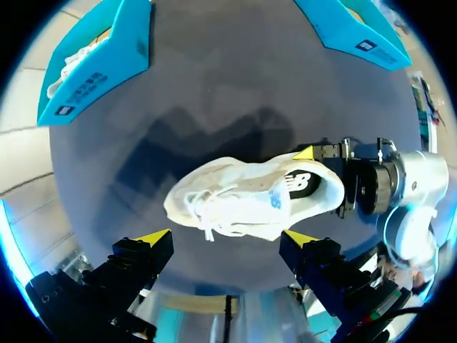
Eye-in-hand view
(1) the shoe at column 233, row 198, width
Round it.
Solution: Edge to edge, the shoe at column 233, row 198 spans 11cm.
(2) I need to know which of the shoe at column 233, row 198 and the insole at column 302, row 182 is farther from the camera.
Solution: Ranking the shoe at column 233, row 198 and the insole at column 302, row 182 by depth, the farther comes out as the insole.
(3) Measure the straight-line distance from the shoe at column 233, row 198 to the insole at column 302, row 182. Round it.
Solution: A string stretched from the shoe at column 233, row 198 to the insole at column 302, row 182 would measure 12cm.
